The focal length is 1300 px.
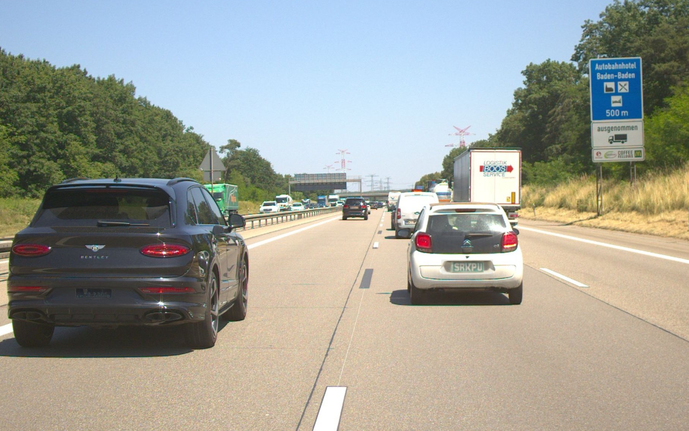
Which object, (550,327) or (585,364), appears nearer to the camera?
(585,364)

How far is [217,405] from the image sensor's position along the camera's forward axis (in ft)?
30.9

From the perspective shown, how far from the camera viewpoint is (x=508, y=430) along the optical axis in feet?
27.4

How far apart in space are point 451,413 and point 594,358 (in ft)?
11.0

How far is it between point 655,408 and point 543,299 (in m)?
9.67

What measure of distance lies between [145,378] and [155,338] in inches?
16.4

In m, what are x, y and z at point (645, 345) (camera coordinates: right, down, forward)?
(3.04, 1.30, 13.06)

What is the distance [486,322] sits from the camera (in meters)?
15.4

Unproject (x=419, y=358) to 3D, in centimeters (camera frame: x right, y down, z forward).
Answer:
(71, 133, 1213)

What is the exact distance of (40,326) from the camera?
10168mm

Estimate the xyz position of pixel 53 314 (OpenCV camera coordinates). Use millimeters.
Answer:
(-2292, 772, 10233)

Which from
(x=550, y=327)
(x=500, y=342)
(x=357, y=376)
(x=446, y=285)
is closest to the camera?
(x=357, y=376)

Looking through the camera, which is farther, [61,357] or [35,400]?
[61,357]

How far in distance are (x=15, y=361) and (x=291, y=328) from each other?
3.72 meters

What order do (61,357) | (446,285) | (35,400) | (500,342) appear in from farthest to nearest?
(446,285) > (500,342) > (61,357) > (35,400)

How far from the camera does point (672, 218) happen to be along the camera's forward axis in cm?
5512

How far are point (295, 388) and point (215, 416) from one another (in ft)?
4.67

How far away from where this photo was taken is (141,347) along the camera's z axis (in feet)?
36.2

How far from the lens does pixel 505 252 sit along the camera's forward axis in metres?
16.9

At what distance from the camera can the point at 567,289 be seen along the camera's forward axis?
20.4 meters

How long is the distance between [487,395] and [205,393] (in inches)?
85.3

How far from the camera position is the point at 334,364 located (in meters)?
11.7

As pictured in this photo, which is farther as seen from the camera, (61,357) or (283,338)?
(283,338)
